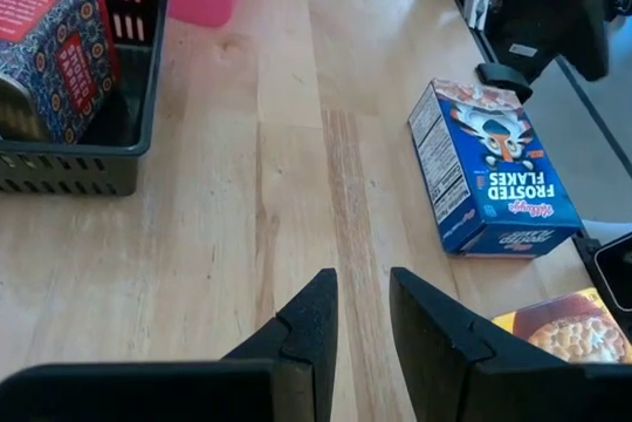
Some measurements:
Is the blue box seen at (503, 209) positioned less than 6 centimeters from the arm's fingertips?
nope

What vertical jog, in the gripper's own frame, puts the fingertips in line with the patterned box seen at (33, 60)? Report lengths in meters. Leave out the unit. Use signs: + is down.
-0.063

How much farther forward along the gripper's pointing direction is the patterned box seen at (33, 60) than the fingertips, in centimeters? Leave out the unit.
7.1

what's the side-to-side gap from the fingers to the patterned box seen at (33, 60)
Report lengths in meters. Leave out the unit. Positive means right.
-0.132

